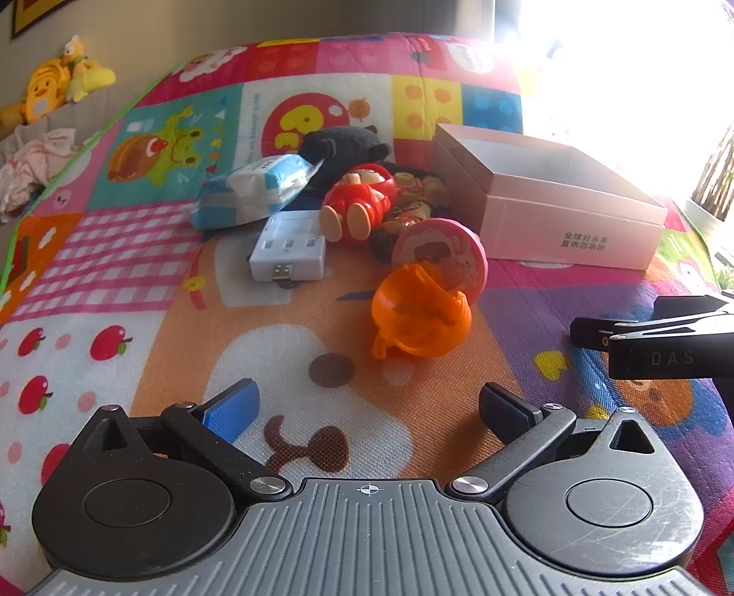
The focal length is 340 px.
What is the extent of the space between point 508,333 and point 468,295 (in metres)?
0.04

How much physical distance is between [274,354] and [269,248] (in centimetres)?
8.1

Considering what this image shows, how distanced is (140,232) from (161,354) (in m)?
0.19

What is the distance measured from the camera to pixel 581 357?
175mm

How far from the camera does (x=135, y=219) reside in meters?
0.31

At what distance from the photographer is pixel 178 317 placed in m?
0.20

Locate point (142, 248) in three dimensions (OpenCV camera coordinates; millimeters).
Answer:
(-203, -50, 260)

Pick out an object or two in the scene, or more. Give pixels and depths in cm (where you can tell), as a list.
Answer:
- blue tissue pack (257, 188): 23.0 cm
- pink-topped cupcake toy (441, 250): 18.3 cm
- crumpled cloth (32, 170)
- red doll (358, 202): 22.6 cm
- orange plastic toy (420, 314): 17.0 cm
- white USB charger (289, 252): 21.9 cm

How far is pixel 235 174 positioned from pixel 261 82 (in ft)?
0.81

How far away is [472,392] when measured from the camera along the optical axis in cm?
15.9

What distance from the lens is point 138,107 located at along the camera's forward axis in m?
0.37

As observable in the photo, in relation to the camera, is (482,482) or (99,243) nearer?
(482,482)

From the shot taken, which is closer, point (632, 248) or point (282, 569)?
point (282, 569)

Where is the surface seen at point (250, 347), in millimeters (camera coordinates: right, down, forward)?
(-64, 24, 179)

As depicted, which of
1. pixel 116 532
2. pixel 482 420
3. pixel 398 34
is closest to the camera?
pixel 116 532

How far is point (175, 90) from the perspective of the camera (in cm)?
38.1

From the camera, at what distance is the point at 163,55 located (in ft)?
2.76

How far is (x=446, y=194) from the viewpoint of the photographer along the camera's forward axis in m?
0.30
